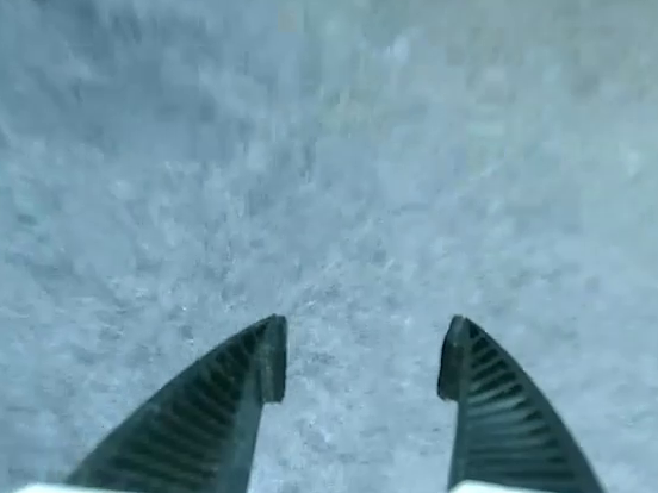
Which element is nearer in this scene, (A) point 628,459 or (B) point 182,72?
(B) point 182,72

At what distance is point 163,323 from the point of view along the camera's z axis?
20.1 cm

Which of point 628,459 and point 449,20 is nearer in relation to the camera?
point 449,20

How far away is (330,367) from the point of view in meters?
0.209

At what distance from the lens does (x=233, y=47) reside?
0.198 metres

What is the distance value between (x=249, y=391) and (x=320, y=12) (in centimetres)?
15.0

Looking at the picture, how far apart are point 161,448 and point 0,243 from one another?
0.476 feet

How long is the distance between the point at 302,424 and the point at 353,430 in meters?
0.020

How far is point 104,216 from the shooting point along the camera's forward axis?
0.196 metres

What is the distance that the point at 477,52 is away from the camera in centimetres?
20.6

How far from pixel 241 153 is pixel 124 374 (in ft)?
0.306

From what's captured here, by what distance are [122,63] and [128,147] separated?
3.0cm

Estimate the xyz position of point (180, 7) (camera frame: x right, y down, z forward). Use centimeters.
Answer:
(-5.4, -8.7, 19.5)

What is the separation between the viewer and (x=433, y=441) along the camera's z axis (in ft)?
0.708

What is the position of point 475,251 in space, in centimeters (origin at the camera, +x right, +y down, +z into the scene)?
(5.7, 0.2, 21.0)

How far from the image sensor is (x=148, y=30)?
194 millimetres

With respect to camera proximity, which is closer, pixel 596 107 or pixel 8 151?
pixel 8 151

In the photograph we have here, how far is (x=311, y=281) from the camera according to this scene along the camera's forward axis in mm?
205

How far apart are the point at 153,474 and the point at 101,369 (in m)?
0.132

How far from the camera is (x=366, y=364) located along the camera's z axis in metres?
0.210

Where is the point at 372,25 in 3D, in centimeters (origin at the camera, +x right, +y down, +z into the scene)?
(1.6, -8.3, 20.2)
